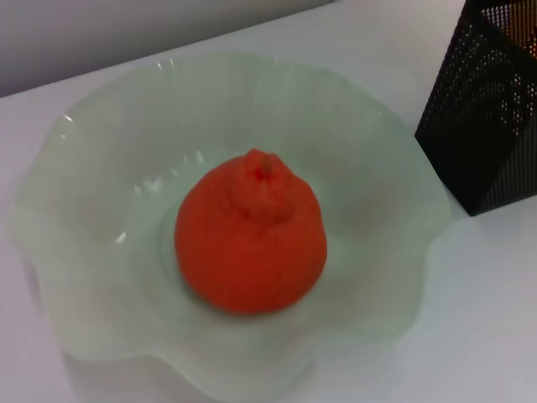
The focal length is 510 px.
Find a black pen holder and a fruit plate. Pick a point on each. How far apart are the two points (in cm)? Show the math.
Black pen holder: pixel (487, 126), depth ≈ 29.3 cm
Fruit plate: pixel (101, 151), depth ≈ 30.4 cm
Difference across the image ≈ 22.4 cm
Depth difference = 30.4 - 29.3 = 1.1 cm
Total distance = √(difference across the image² + depth difference²) = √(22.4² + 1.1²) = 22.4 cm
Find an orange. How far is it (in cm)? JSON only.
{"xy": [252, 243], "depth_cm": 25.3}
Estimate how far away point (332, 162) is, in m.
0.333
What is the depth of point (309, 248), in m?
0.271
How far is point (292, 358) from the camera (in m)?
0.268
